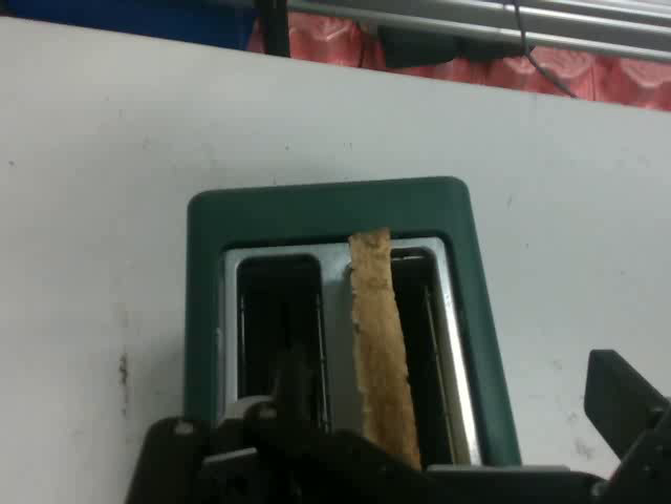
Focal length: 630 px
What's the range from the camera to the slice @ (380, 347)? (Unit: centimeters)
20 centimeters
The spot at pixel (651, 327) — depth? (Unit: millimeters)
435 millimeters
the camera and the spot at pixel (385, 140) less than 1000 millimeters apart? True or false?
true
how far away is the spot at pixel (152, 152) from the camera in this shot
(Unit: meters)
0.50 meters
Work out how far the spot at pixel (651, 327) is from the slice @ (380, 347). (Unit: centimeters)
31 centimeters
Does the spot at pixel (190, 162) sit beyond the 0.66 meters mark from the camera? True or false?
false
